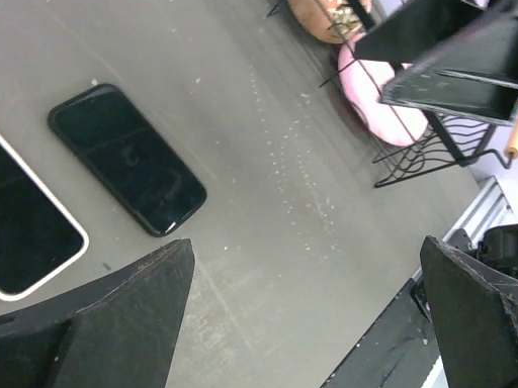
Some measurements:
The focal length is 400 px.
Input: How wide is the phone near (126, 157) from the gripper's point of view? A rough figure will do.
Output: 3 inches.
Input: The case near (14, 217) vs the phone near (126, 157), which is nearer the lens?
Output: The case.
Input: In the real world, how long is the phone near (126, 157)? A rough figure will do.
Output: 6 inches.
